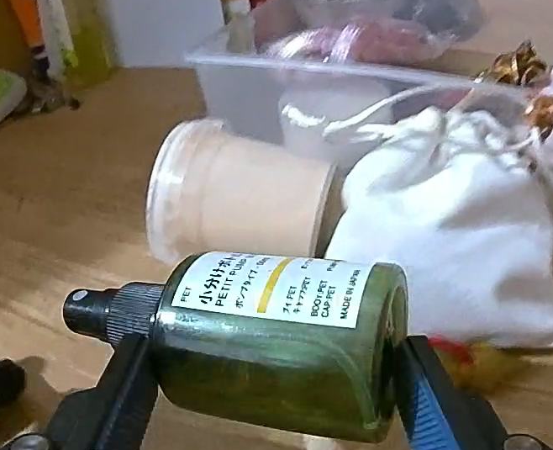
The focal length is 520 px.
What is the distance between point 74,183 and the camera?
0.32 meters

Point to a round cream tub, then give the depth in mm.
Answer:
(233,191), 195 mm

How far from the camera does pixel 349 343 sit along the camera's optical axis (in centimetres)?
9.6

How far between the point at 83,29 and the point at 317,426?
0.43m

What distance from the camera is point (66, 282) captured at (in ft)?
0.81

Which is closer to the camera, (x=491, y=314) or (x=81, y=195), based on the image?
(x=491, y=314)

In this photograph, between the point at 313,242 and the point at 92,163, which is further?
the point at 92,163

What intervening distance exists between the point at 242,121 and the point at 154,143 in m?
0.09

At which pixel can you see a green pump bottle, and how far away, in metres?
(275, 337), 0.100 metres

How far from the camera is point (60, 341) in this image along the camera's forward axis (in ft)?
0.72

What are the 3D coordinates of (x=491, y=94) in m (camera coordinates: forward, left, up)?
(0.186, -0.084, 0.051)

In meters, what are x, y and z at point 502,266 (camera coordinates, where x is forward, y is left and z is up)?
(0.160, -0.075, -0.014)

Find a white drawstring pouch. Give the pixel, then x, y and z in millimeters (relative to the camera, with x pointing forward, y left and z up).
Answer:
[455,231], at (161, -58, -2)

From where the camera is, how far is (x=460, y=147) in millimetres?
172

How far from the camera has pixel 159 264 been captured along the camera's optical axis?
24.8 cm

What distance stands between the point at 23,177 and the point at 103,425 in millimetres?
308

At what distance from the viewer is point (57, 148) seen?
1.184 feet

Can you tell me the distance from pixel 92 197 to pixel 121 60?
218mm

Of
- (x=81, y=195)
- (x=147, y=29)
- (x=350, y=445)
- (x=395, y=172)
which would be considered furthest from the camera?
(x=147, y=29)

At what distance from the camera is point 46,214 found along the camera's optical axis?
0.30 metres
